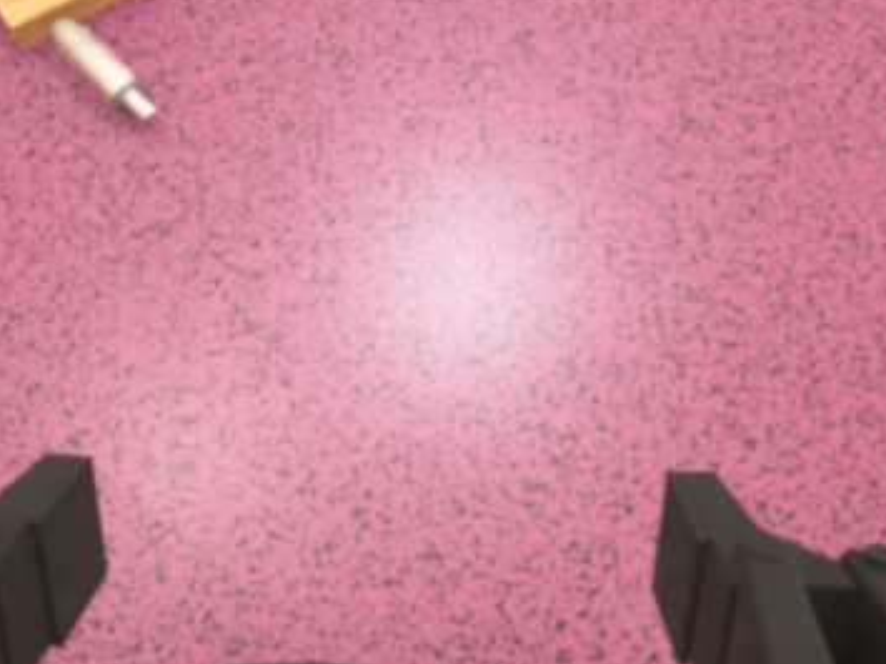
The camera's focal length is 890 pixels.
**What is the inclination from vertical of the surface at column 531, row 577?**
approx. 90°

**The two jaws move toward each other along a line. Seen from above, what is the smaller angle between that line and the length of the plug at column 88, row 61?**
approx. 44°

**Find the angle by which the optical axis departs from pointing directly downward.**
approx. 23°

